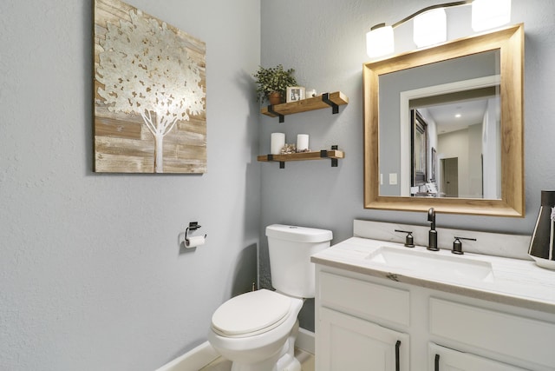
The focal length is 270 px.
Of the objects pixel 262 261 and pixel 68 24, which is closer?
pixel 68 24

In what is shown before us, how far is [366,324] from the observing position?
1084mm

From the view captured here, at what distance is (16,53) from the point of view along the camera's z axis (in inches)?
40.3

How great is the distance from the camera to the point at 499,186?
1242 mm

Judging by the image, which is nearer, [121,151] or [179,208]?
[121,151]

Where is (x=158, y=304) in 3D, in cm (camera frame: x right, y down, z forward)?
(-66, 65, 146)

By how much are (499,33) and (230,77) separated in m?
1.50

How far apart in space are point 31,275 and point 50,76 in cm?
81

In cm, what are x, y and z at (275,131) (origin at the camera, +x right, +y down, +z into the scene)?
(-2, -41, 202)

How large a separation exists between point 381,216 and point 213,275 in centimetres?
114

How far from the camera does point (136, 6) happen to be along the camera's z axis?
1354mm

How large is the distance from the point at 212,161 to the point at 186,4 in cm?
94

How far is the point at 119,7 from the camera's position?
127 cm

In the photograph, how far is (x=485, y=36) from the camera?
1.24 m

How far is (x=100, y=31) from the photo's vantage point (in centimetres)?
121

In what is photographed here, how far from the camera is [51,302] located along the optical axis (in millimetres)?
1116

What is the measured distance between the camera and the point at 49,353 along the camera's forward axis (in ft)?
3.64

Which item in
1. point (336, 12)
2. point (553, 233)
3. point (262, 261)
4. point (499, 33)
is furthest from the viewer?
point (262, 261)

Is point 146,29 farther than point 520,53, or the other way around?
point 146,29

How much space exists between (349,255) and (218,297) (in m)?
1.03

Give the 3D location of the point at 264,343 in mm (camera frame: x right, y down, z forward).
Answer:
(-62, 725, 1222)

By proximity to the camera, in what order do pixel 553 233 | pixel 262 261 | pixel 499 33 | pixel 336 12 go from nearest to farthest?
pixel 553 233
pixel 499 33
pixel 336 12
pixel 262 261

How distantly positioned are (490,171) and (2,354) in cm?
219
